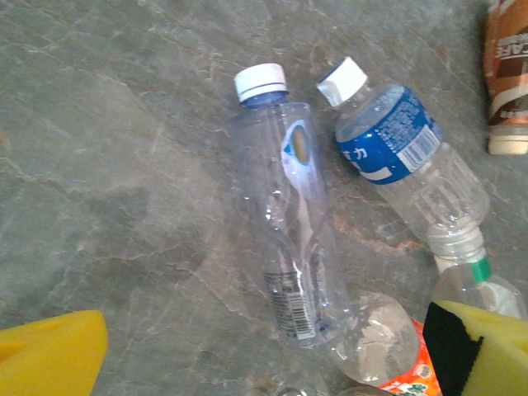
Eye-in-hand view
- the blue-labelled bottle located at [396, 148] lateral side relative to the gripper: right
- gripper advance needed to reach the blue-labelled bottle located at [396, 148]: 14.6 cm
